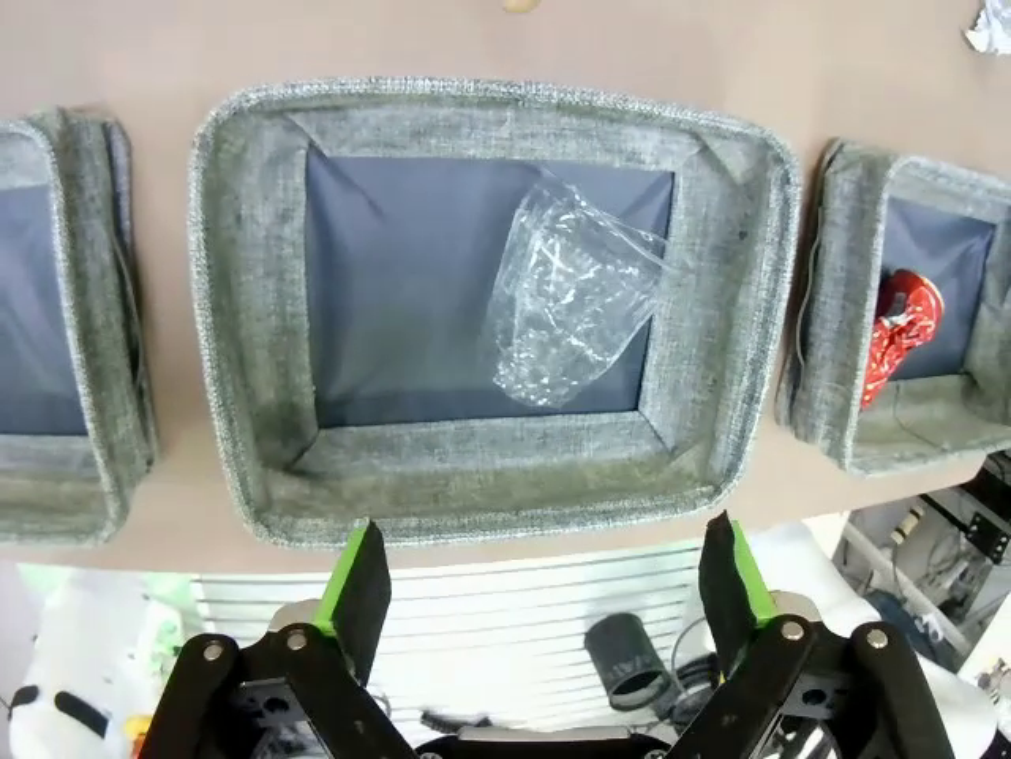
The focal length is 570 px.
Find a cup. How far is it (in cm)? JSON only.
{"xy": [572, 288], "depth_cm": 32.8}
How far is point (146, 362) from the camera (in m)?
0.292
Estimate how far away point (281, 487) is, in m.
0.303
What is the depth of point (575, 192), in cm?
30.6
